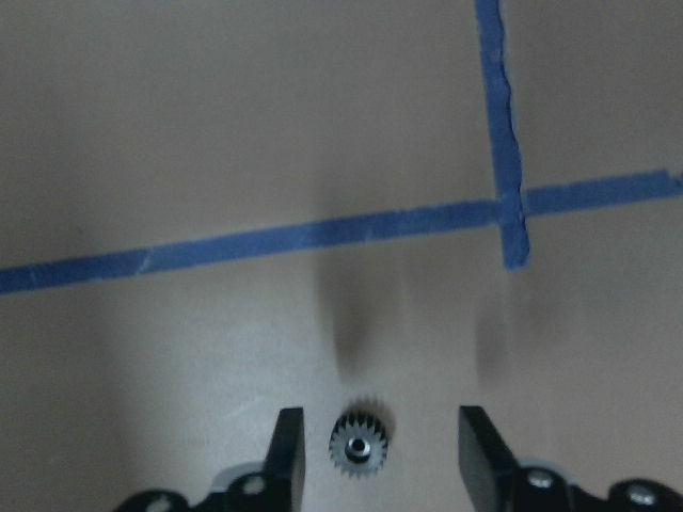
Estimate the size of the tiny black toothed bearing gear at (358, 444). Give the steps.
Physical size: about 2.4 cm
Opposite edges: (358, 412), (358, 475)
Apparent size = 475 - 412 = 63 px
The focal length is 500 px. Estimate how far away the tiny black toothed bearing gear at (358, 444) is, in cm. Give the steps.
Distance = focal length * physical size / apparent size = 500 * 2.4 / 63 = 19.0 cm
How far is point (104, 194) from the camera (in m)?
0.193
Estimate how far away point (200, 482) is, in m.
0.198
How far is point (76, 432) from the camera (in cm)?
20.1
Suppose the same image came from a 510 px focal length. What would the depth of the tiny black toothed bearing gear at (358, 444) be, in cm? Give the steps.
Distance = focal length * physical size / apparent size = 510 * 2.4 / 63 = 19.4 cm
